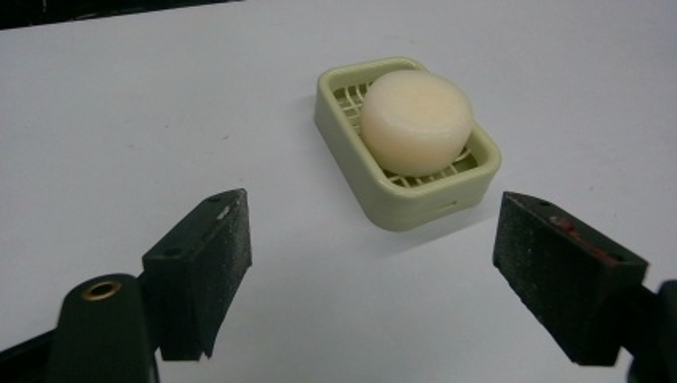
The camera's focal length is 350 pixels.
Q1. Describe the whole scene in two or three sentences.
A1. A pale green dish with a grid base sits on a plain white surface, holding a rounded cream-coloured object that looks like a bar of soap. Two dark gripper fingers reach in from the lower left and lower right.

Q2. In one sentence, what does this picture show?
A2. It shows a rounded cream bar that looks like soap, resting in a pale green dish on a white surface, with a dark gripper's fingers in the foreground.

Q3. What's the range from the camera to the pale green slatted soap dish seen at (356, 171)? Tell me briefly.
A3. The depth is 20.9 centimetres.

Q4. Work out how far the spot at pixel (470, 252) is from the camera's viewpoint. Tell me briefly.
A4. 20.4 centimetres from the camera.

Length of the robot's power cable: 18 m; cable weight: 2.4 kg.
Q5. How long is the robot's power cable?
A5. The power cable is 18 m long.

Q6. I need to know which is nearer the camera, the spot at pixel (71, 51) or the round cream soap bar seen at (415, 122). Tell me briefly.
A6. The closer one is the round cream soap bar seen at (415, 122).

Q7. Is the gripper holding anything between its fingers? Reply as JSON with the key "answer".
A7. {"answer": "no"}

